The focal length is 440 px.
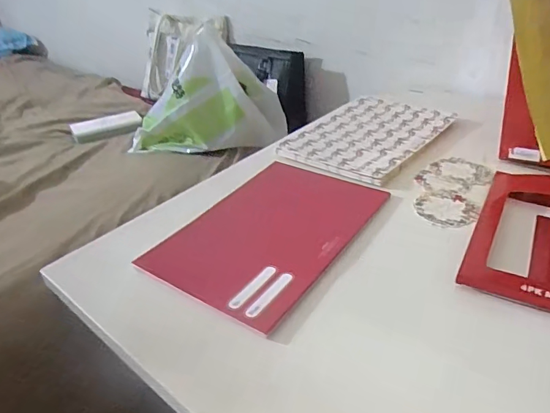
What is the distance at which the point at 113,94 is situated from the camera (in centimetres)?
134.2

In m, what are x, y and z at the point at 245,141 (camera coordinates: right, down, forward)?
(-0.062, -0.137, 0.922)

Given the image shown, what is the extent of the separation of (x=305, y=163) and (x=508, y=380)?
0.360m

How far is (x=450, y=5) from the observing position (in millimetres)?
847

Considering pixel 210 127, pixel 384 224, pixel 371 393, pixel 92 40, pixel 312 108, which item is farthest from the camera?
pixel 92 40

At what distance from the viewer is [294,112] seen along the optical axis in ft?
3.401

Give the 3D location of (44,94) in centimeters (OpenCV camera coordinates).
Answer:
(-66.6, -32.5, 126.6)

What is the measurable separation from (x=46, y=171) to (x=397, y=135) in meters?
0.708

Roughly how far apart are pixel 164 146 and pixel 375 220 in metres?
0.598

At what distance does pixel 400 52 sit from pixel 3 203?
32.63 inches

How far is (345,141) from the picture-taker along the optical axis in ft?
2.178

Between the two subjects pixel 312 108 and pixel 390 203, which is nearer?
pixel 390 203

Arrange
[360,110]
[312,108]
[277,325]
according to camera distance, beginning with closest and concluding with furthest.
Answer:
[277,325] < [360,110] < [312,108]

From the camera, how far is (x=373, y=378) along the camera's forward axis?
35.3 centimetres

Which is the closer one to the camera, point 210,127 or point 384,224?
point 384,224

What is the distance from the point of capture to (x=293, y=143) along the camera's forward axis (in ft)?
2.156

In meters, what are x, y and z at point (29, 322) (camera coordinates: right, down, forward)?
(-0.363, 0.172, 0.648)

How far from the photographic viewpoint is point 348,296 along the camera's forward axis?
0.407 metres

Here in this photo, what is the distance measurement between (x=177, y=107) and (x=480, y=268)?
65.8 cm

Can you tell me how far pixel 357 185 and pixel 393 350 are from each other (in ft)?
0.795

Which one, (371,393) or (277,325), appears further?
(277,325)

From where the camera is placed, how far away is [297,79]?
1.020 metres

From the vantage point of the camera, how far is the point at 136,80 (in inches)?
61.33
